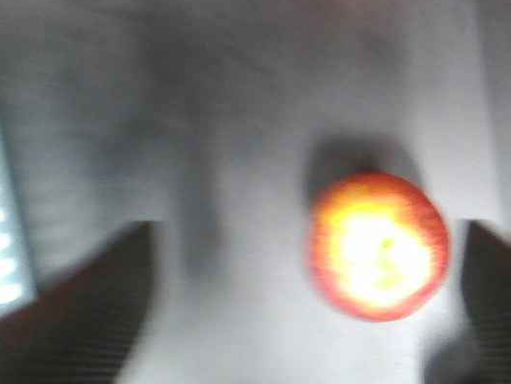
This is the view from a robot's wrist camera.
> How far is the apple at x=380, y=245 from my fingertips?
0.091 m, roughly.
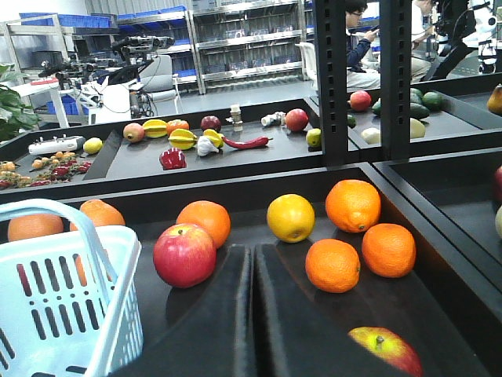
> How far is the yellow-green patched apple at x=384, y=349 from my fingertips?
0.305 m, roughly.
